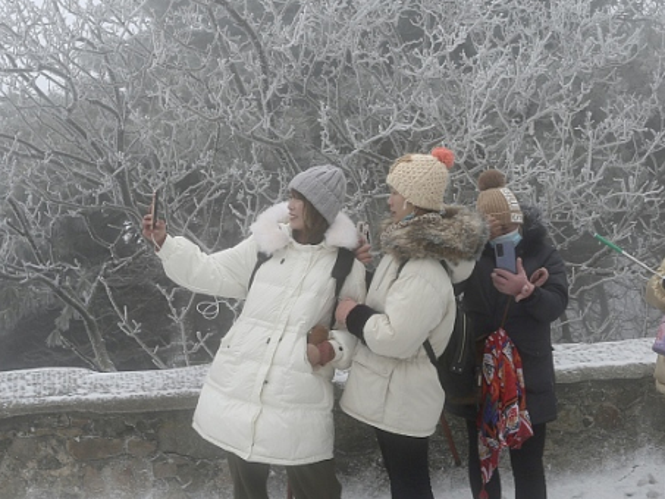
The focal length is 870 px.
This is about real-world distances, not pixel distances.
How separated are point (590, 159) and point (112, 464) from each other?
3.87 meters

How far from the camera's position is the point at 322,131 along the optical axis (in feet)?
19.4

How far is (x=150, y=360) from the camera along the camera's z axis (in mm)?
7221

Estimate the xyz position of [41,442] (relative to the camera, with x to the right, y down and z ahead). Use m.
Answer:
(-1.13, 0.75, 3.45)

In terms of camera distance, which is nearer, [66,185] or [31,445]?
[31,445]

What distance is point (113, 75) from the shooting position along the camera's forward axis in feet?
15.5

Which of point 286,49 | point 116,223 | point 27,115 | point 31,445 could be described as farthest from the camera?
point 116,223

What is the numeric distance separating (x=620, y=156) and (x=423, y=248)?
15.0ft

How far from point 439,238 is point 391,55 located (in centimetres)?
343

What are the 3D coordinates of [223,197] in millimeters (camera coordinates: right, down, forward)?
(-752, -364, 6012)

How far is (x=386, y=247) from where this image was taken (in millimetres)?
2885

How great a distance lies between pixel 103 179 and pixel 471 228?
2.81 m

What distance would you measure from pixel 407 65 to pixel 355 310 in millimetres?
3130

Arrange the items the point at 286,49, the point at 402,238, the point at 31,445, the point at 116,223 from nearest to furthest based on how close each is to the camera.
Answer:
the point at 402,238
the point at 31,445
the point at 286,49
the point at 116,223

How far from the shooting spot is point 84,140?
4915 millimetres

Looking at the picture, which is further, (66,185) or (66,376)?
(66,185)

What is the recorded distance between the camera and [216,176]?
5439 mm

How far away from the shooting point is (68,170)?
5.44 m

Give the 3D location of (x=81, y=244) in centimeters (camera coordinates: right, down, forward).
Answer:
(-196, -4, 679)

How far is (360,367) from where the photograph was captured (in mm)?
3002

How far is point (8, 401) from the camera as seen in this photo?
3.37 metres

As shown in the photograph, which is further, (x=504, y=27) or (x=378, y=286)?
(x=504, y=27)

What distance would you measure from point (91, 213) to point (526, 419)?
4.53 m
